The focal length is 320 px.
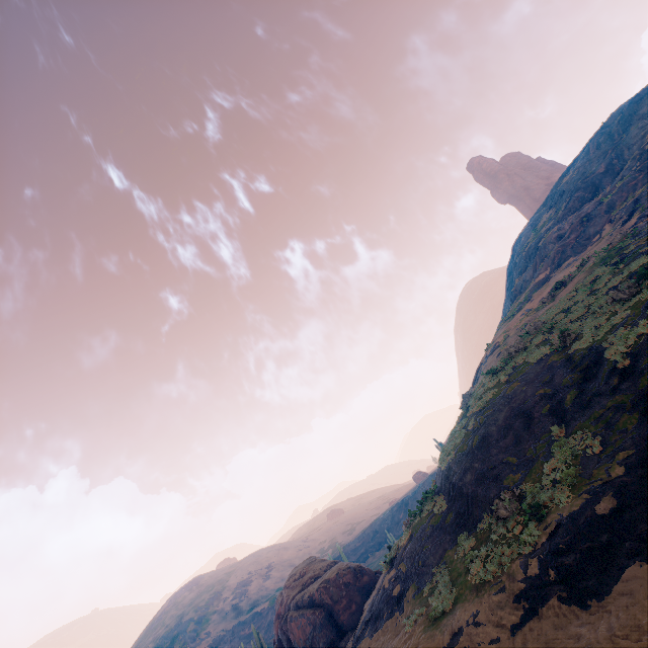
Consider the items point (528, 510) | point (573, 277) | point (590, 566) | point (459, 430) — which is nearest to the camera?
point (590, 566)

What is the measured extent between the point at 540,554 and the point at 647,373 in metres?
6.18

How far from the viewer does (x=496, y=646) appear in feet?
25.0

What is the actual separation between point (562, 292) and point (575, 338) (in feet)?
39.3

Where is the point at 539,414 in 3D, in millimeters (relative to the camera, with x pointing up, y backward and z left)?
(-3579, -12797, -8498)

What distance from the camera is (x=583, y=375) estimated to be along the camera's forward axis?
12.2 metres

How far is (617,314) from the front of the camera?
519 inches

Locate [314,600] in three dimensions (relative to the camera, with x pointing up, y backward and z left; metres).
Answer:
(-16.09, -18.83, 0.56)

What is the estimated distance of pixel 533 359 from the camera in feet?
52.1

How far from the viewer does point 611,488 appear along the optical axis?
8266 mm

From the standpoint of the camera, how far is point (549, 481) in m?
10.1

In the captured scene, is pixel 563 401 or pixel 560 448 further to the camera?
pixel 563 401

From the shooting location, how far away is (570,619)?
707 centimetres

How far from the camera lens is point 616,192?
30.3 metres

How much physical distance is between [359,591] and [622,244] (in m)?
25.4

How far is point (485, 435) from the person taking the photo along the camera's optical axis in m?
14.3

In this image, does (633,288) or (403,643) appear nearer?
(403,643)

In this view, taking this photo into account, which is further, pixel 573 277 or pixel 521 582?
pixel 573 277

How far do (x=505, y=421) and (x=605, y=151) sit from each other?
43.4 meters

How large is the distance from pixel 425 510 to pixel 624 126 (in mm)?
48756

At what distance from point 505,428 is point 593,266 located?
46.8ft

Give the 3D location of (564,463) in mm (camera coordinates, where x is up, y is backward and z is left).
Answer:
(-4320, -10055, -7462)

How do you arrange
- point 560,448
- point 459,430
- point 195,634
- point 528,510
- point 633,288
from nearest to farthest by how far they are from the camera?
point 528,510 → point 560,448 → point 633,288 → point 459,430 → point 195,634
